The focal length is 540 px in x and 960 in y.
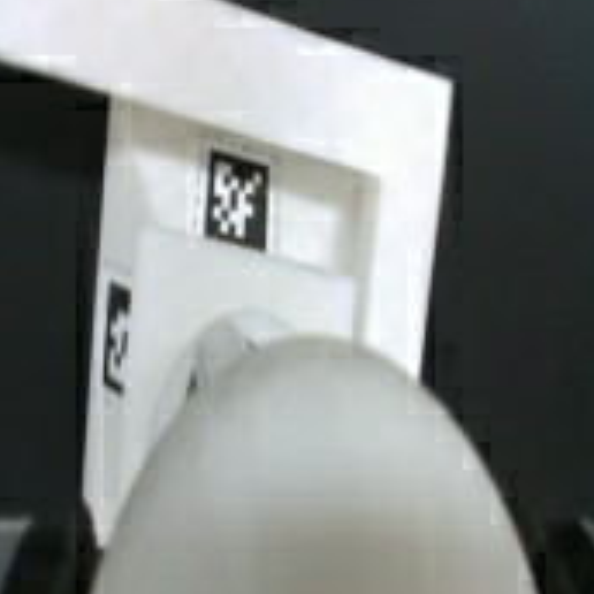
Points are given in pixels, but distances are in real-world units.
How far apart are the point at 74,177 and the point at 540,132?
6.98 inches

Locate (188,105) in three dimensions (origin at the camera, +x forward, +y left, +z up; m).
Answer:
(0.164, 0.033, 0.033)

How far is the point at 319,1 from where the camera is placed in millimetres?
198

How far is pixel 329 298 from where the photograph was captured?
0.466ft

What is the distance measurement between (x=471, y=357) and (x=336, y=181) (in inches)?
2.90

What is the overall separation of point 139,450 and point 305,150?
73 mm

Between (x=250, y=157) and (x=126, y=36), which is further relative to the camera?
(x=250, y=157)

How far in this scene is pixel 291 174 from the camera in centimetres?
19.0

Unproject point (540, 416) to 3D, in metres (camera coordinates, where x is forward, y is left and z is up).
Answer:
(0.232, -0.101, -0.028)

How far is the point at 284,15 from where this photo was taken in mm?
196

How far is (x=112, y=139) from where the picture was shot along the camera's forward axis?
0.179 metres

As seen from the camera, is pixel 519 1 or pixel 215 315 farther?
pixel 519 1

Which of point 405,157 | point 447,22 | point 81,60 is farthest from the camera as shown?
point 447,22

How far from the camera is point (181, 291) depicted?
0.440ft

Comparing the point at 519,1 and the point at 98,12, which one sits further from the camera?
the point at 519,1

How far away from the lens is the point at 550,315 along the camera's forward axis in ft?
0.750

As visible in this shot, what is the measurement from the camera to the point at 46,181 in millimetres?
185

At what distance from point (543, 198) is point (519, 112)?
2.3 centimetres

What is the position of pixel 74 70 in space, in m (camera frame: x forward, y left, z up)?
(0.157, 0.065, 0.037)

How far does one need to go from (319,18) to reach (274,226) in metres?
0.048

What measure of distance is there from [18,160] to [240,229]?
77 millimetres

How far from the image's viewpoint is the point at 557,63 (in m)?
0.218

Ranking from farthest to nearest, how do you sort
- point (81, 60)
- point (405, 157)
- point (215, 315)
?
point (405, 157)
point (81, 60)
point (215, 315)
